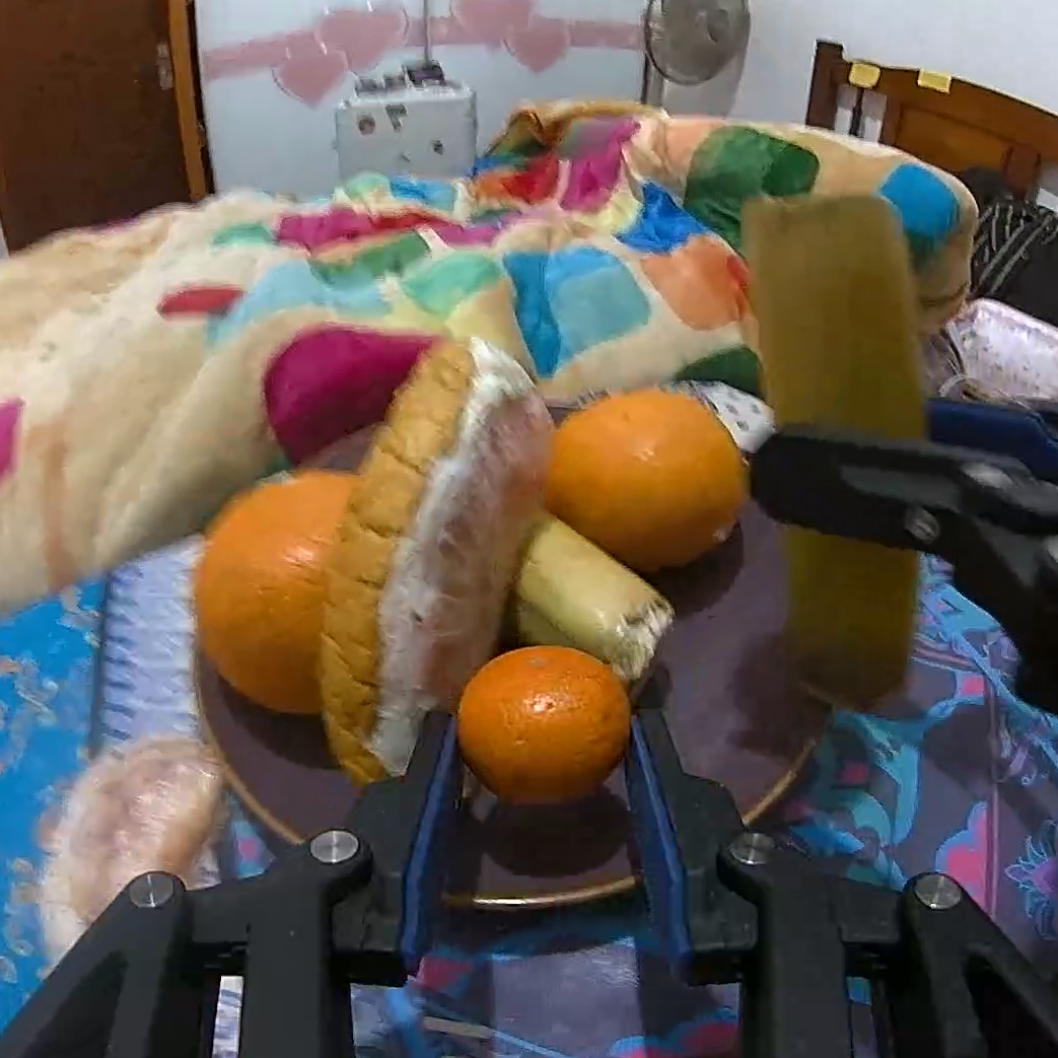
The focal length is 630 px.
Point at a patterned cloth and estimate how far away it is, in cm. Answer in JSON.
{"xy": [86, 396], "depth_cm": 35.3}
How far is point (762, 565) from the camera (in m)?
0.20
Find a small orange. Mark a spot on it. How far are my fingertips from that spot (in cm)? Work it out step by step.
Where the fingertips would meet: pixel (546, 734), depth ≈ 13.1 cm
Small orange: pixel (543, 721), depth ≈ 10.6 cm
Ahead = object depth - fingertip depth = 10.6 - 13.1 = -2.5 cm
Right of the fingertips ≈ -0.1 cm
Down from the fingertips ≈ -0.9 cm
Total distance = √(ahead² + right² + down²) = √((-2.5)² + (-0.1)² + (-0.9)²) = 2.7 cm
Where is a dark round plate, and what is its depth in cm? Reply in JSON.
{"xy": [746, 725], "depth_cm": 15.4}
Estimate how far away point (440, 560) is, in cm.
12.2
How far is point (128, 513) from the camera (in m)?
0.33
